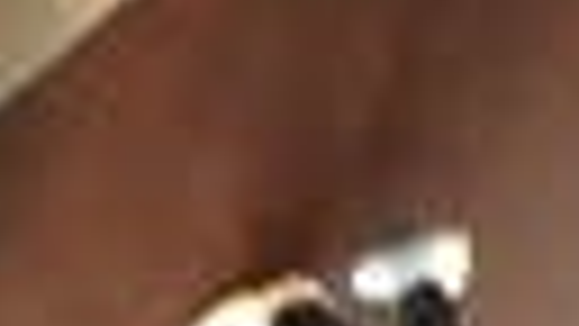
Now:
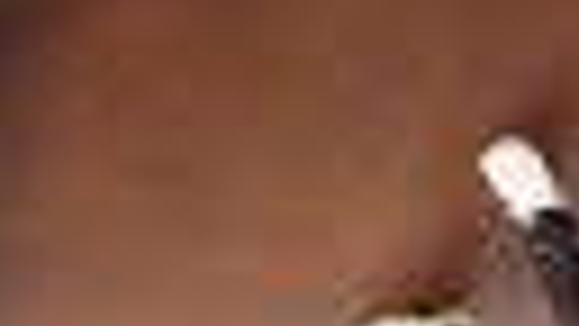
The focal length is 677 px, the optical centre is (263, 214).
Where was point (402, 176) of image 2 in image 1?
out of view
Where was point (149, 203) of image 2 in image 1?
out of view
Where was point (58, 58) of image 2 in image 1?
[8, 206]
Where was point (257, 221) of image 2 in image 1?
out of view
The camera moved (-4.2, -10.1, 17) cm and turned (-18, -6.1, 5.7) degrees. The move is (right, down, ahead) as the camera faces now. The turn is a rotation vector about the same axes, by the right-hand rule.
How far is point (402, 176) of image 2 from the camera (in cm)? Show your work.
Same point in image 1: out of view, so can't triangulate
Depth by eye ≈ 121.4 cm
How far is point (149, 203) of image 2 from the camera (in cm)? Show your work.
Same point in image 1: out of view, so can't triangulate
Depth by eye ≈ 104.4 cm
